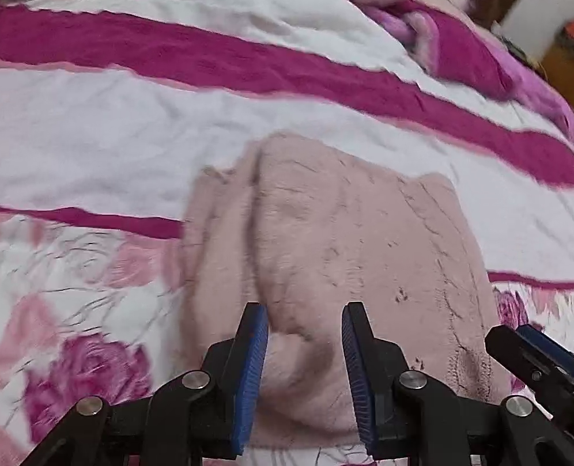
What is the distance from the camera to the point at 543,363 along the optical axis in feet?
0.433

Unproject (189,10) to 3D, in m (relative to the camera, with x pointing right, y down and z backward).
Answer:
(-0.152, -0.336, -0.449)

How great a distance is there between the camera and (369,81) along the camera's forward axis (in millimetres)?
484

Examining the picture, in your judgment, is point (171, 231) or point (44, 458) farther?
point (171, 231)

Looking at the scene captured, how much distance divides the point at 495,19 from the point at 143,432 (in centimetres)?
235.9

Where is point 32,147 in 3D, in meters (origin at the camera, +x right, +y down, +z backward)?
(-0.211, -0.068, -0.231)

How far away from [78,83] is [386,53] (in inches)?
20.69

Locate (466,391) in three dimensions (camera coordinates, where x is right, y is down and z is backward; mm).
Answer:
(100, 91, -168)

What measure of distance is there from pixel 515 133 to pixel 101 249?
751 millimetres

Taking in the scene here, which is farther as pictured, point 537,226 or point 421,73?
point 421,73

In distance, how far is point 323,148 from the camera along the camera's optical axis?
0.279 meters

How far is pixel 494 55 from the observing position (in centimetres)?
66.6

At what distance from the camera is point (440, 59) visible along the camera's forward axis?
603mm

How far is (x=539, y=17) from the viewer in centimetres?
156.0

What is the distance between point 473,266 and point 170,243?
0.731 feet

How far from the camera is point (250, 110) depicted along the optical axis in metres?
0.344

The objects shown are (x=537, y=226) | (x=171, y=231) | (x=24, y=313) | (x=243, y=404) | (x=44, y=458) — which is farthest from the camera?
(x=537, y=226)

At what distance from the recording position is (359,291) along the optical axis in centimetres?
20.3

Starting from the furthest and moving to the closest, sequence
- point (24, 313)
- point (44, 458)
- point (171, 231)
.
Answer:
point (171, 231)
point (24, 313)
point (44, 458)

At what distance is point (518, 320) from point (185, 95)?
417 millimetres

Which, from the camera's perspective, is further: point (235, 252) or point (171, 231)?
point (171, 231)

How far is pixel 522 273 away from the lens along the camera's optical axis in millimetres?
353
